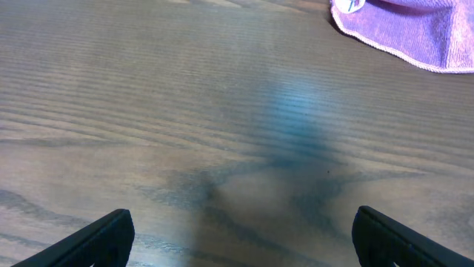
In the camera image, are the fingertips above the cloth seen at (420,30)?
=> No.
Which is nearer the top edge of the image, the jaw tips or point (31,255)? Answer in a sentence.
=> The jaw tips are closer to the top edge than point (31,255).
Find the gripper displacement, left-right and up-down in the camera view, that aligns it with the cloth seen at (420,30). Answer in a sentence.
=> The sideways and vertical offset from the gripper's axis to the cloth is 19.1 cm to the right and 6.0 cm up.
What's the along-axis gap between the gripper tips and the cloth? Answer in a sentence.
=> In the gripper's forward direction, the gap from the tips to the cloth measures 20.3 cm.
